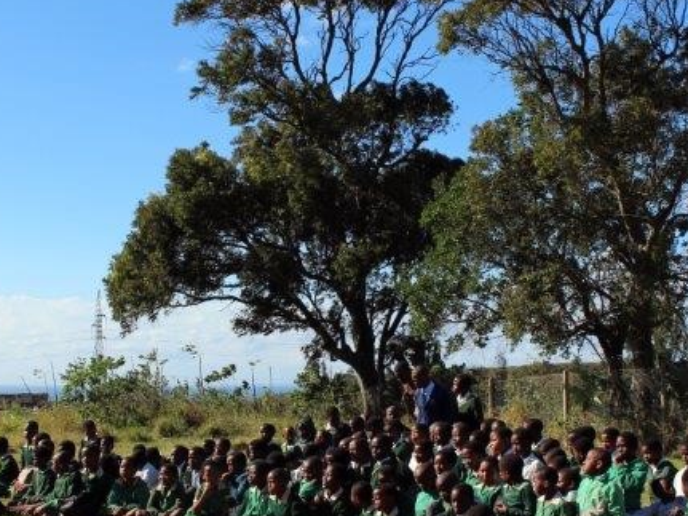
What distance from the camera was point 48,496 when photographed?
11.0 m

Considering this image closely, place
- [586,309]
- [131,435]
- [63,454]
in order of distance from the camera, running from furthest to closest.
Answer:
[131,435] → [586,309] → [63,454]

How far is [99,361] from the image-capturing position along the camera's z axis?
25.4 metres

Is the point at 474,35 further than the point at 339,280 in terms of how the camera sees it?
No

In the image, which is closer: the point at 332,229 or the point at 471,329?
the point at 471,329

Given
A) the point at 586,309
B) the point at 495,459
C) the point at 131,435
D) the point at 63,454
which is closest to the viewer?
the point at 495,459

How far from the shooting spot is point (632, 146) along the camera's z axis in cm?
1824

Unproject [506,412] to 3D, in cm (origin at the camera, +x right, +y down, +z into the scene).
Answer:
(286, 274, 1996)

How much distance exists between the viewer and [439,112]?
25.0 m

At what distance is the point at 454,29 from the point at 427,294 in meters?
4.64

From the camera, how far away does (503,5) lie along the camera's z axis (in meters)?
19.2

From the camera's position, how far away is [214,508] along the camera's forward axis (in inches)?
390

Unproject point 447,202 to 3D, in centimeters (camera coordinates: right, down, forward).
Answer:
(178, -96, 1956)

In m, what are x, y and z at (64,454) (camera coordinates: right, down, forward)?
(-2.80, 1.97, 11.00)

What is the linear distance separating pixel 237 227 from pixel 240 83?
3.17 m

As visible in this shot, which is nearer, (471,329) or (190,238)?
(471,329)

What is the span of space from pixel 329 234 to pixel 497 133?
6.19 metres

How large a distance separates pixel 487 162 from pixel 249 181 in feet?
21.6

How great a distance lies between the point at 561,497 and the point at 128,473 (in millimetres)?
4409

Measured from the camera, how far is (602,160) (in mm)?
18162

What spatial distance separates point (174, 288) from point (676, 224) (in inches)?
417

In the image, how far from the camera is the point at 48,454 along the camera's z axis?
11472 mm

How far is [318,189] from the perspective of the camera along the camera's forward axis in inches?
920
